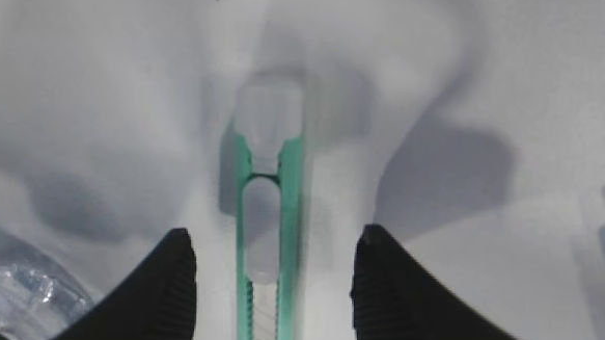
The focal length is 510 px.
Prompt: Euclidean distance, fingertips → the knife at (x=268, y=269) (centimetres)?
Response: ~1.0 centimetres

